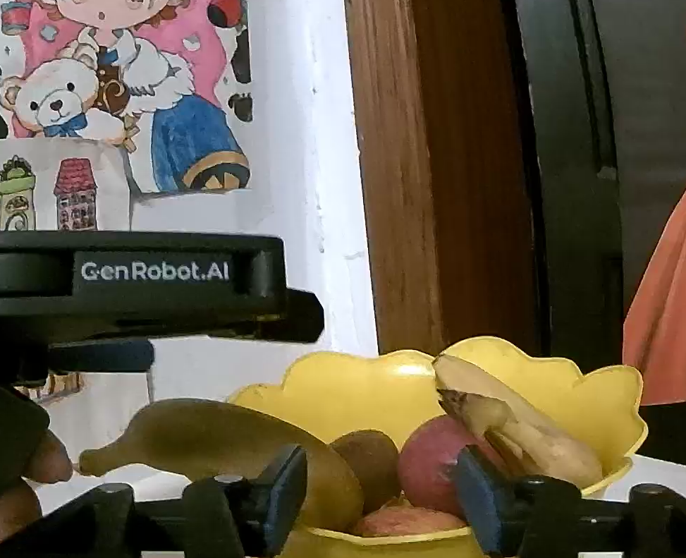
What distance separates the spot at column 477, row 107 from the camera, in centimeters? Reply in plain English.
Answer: Maybe 55.0 cm.
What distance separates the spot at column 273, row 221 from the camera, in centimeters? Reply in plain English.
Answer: Maybe 53.1 cm.
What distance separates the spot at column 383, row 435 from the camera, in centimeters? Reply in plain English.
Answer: Maybe 30.6 cm.
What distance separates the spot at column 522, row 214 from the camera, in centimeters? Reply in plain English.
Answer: Maybe 62.3 cm.
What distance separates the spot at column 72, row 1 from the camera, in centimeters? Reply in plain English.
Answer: Maybe 36.6 cm.
